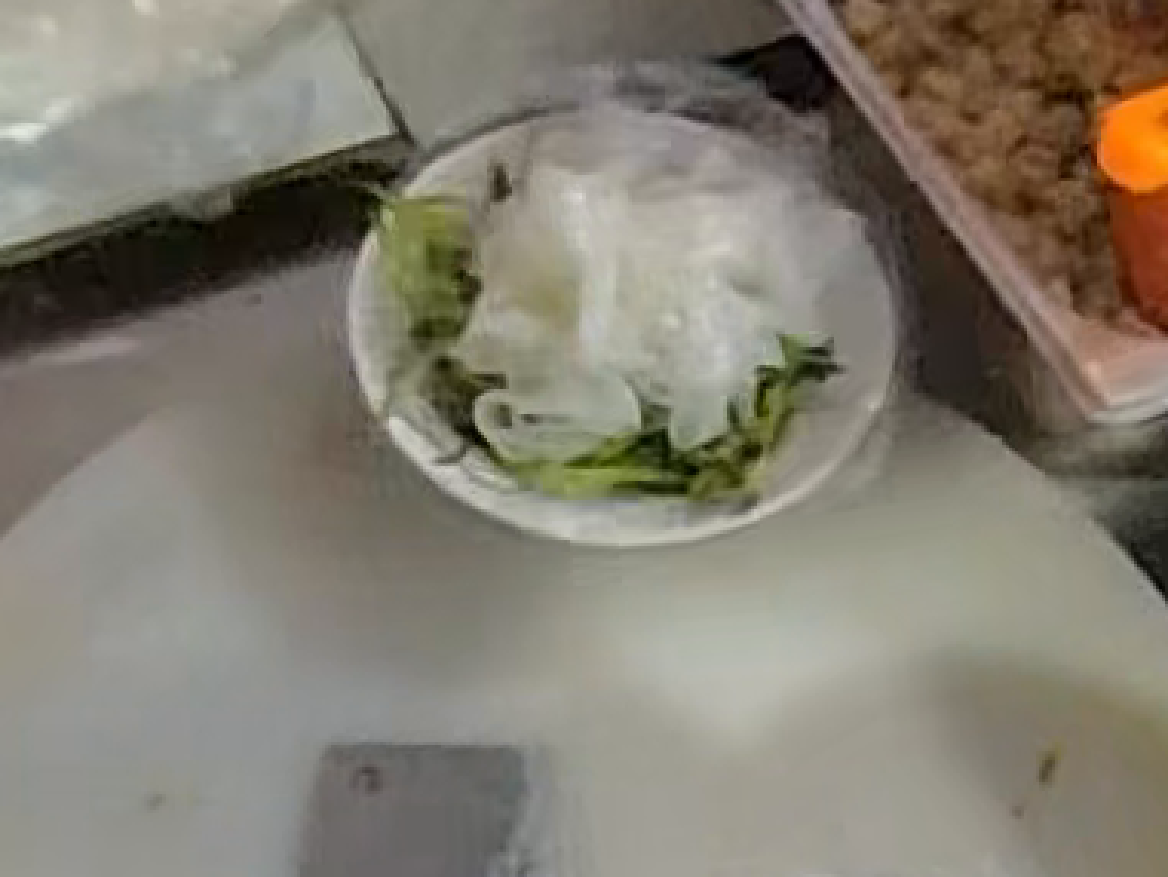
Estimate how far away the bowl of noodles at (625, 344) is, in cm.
67.8
